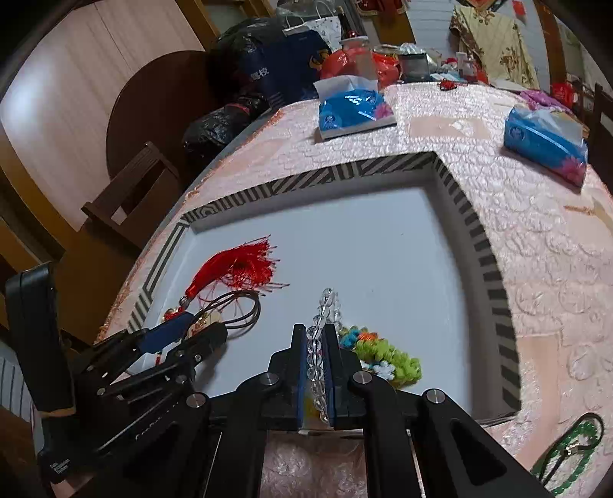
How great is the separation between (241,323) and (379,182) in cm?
19.1

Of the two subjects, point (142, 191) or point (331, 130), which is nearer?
point (331, 130)

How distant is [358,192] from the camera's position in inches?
9.32

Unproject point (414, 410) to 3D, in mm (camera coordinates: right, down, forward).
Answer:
(36, 47, 64)

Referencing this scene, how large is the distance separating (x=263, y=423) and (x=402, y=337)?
109 millimetres

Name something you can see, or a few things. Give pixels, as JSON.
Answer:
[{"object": "bracelet", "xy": [317, 360]}]

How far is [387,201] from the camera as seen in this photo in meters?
0.215

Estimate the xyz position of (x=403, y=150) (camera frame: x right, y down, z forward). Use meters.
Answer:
(0.126, -0.162, 0.268)

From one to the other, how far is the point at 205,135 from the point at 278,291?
75.2cm

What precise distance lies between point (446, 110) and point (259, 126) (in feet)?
1.687

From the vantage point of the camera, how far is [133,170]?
2.029 feet

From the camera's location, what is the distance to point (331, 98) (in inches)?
12.76

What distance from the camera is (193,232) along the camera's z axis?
1.027 feet

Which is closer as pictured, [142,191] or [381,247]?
[381,247]

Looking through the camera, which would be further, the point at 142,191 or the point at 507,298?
the point at 142,191

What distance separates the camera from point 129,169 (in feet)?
1.982

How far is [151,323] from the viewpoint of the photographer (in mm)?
230

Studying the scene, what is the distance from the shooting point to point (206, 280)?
0.239m
